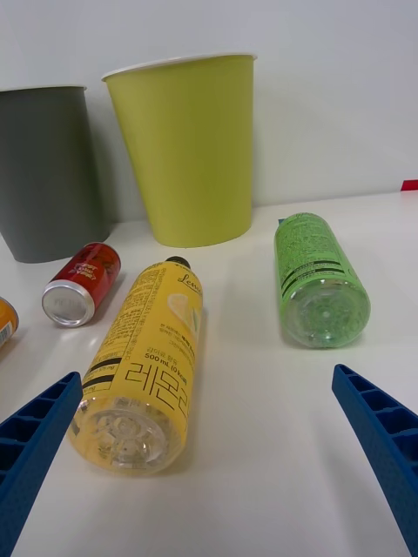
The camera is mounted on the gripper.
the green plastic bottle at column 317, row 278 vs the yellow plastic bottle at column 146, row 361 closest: the yellow plastic bottle
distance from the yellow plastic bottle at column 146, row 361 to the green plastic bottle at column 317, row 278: 13cm
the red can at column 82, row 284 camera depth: 33cm
